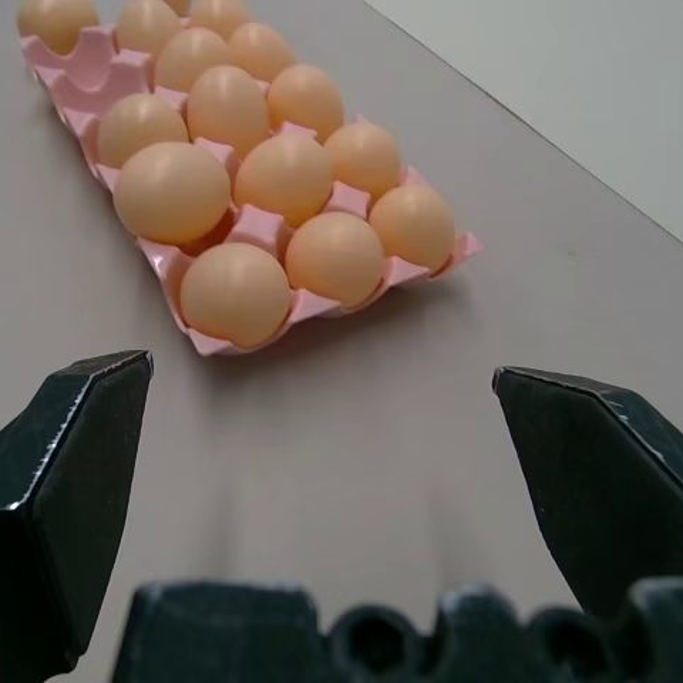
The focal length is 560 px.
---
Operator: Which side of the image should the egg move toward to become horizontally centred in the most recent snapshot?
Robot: Right.
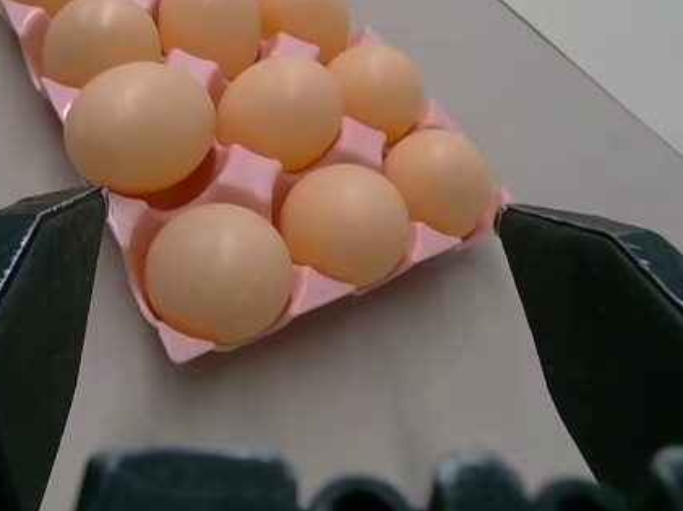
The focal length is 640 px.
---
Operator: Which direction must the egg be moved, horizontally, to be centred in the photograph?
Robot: Right.
